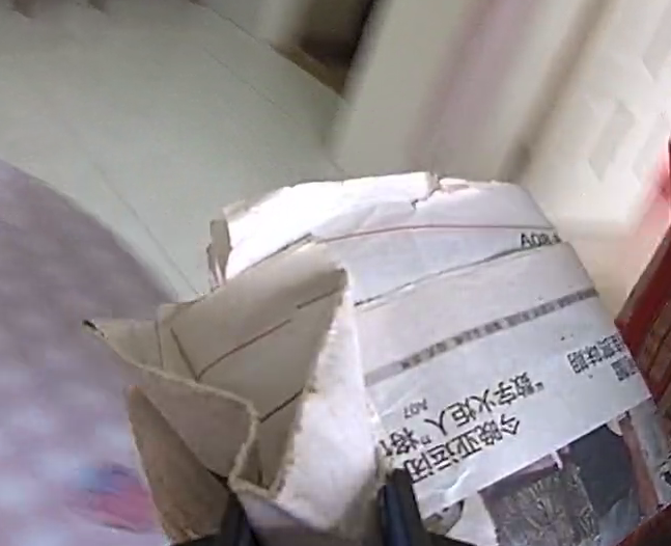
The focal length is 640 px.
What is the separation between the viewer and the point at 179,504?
0.417 feet

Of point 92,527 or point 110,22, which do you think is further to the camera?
point 110,22

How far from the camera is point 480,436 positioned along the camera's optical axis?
14.9 cm

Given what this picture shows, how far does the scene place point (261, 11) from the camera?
267.4cm

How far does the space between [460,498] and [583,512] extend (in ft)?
0.132

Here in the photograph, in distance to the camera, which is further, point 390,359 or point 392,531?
point 390,359

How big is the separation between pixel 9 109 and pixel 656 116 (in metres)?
2.118

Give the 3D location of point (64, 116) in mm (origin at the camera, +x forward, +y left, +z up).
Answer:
(1767, 807, 484)

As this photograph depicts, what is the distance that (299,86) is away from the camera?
242.5 cm

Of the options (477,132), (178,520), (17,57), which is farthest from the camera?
(17,57)

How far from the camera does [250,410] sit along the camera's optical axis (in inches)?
4.57

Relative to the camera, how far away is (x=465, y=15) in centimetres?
152.2

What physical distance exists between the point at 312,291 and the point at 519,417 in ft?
0.207

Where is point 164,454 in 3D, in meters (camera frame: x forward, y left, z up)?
(0.131, 0.037, -0.039)

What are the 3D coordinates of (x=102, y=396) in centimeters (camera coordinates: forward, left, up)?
(22.7, 8.8, -4.5)

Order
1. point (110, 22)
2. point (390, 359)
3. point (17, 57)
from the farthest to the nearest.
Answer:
point (110, 22) → point (17, 57) → point (390, 359)

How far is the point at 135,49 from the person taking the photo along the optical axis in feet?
7.597

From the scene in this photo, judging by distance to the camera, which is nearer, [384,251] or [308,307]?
[308,307]

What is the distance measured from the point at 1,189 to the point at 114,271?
0.089 metres

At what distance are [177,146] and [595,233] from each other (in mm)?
1522

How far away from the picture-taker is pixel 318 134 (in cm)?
212.6

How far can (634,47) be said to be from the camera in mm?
1709

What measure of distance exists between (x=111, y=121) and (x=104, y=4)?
121.4 cm
